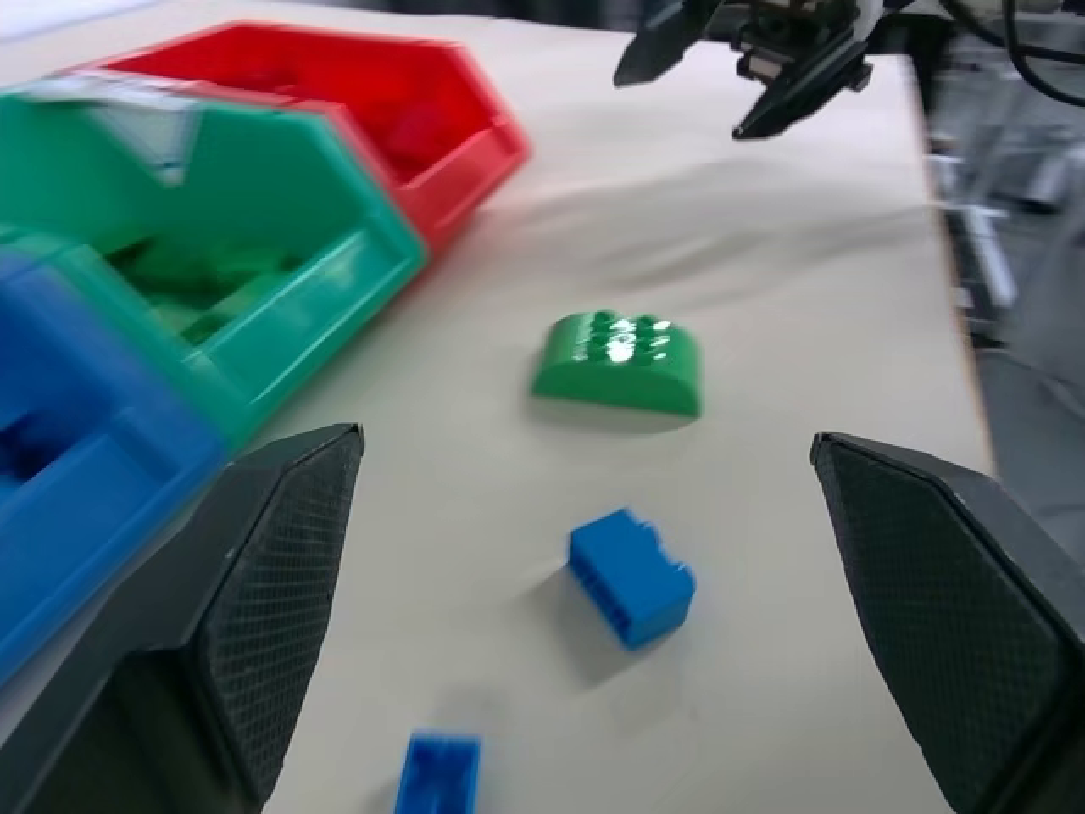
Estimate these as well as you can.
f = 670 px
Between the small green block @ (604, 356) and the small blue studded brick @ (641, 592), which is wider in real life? the small green block
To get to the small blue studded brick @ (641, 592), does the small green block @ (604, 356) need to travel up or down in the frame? down
